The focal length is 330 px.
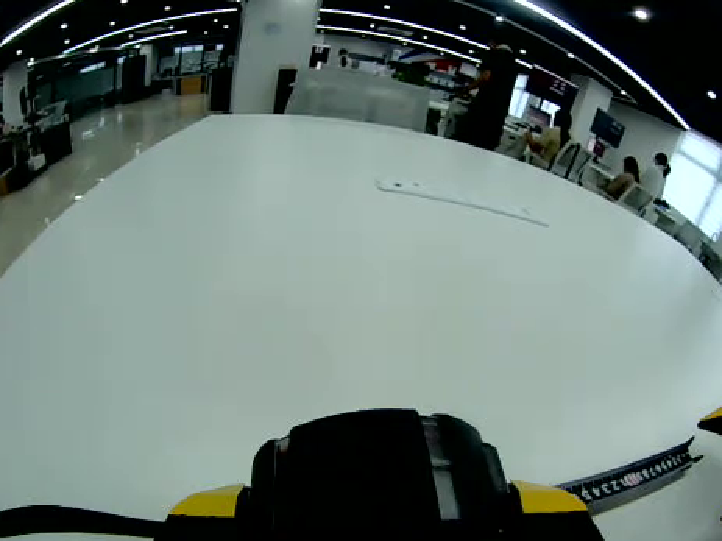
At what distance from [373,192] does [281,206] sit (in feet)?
0.44

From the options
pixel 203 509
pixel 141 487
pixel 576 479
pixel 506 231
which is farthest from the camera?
pixel 506 231

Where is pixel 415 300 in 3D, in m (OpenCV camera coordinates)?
(0.043, 0.023, 0.260)

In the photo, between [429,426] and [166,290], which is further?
[166,290]

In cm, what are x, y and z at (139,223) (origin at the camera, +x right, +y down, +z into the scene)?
(-24.0, -6.1, 29.9)

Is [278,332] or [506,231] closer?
[278,332]

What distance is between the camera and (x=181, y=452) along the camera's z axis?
0.13m

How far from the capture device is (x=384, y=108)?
101.1 centimetres

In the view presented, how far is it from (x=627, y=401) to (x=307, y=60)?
19.258 ft

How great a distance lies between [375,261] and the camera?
0.30 metres

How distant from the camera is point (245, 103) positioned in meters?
4.64

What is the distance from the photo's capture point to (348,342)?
212 mm

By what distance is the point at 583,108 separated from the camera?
434.6 cm

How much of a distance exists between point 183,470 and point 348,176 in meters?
0.43

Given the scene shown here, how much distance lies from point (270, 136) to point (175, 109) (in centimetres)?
474.1

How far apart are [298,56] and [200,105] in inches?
68.20

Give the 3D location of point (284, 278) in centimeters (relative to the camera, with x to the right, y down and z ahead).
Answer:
(-6.0, 0.5, 25.6)

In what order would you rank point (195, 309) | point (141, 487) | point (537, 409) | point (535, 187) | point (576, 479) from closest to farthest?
point (141, 487), point (576, 479), point (537, 409), point (195, 309), point (535, 187)

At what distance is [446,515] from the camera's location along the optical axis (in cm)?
5.5

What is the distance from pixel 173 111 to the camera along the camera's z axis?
388.8cm

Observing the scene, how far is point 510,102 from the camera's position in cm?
255.0

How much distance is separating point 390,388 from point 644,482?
19.8 cm

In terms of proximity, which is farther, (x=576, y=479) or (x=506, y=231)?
(x=506, y=231)
